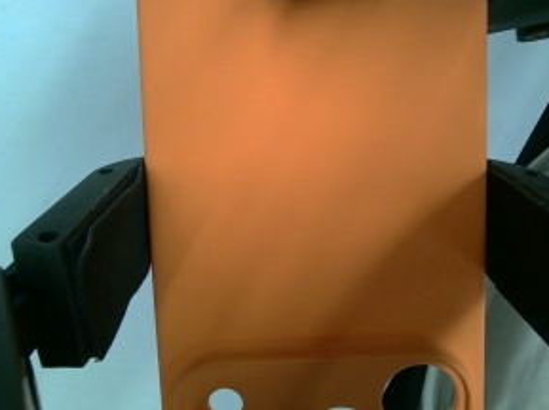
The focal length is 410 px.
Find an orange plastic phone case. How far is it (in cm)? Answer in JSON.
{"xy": [316, 92], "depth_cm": 8.1}
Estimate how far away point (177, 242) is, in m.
0.084
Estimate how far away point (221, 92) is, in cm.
8.1
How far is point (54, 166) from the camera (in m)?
0.193
